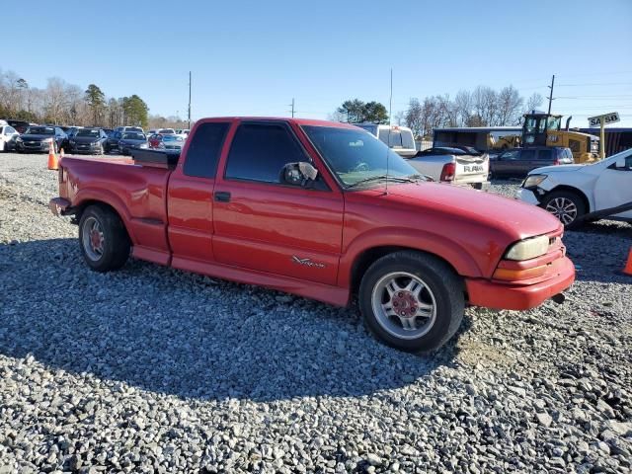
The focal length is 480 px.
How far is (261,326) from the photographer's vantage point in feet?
13.3

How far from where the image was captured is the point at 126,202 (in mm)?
5148

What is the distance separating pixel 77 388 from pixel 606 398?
348 cm

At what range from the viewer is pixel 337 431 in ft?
8.96

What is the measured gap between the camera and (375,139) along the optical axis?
194 inches

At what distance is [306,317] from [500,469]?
6.98 feet

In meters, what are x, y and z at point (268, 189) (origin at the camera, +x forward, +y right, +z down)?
(4.21, -0.42, -0.42)

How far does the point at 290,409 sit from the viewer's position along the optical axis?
2.93 m

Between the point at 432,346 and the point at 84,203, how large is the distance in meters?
4.33

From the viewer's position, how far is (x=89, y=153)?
26.9 metres

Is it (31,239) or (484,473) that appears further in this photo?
(31,239)

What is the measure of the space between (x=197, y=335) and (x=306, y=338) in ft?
2.91

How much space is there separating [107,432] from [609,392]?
322 centimetres

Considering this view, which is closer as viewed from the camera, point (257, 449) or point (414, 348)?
point (257, 449)

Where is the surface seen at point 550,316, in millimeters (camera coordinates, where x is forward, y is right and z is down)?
(4570, 2240, 759)

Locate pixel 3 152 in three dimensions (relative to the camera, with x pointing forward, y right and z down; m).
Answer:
(25.53, -16.68, -4.51)

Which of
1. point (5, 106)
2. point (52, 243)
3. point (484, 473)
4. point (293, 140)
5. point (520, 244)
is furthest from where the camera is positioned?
point (5, 106)

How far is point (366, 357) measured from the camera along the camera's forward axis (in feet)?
11.8

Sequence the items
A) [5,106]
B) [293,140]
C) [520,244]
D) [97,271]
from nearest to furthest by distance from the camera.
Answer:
[520,244] → [293,140] → [97,271] → [5,106]

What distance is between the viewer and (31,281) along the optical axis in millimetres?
4988

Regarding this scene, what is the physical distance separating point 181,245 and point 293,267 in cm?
137

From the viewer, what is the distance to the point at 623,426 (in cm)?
290
